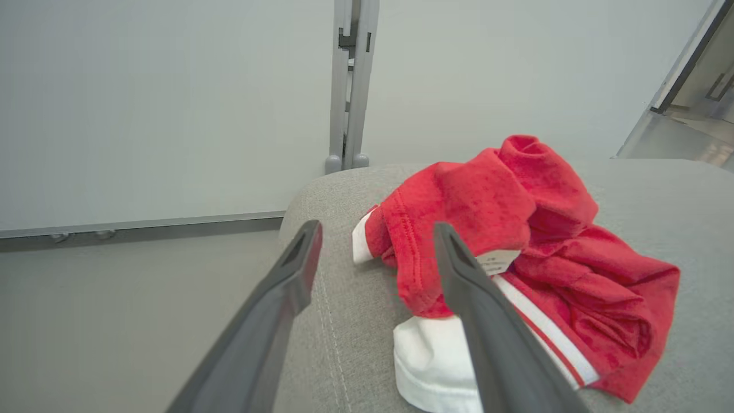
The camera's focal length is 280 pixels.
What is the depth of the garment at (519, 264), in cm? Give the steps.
True size ≈ 20.1 cm
Endpoints: (417, 173), (646, 378)
Size in pixels = √((646 - 417)² + (378 - 173)²) = 307 px
Depth = focal length × true size / size in pixels = 280 × 20.1 / 307 = 18.3 cm
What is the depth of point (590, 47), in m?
0.704
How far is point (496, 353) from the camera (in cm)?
6.0
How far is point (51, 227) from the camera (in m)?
0.586
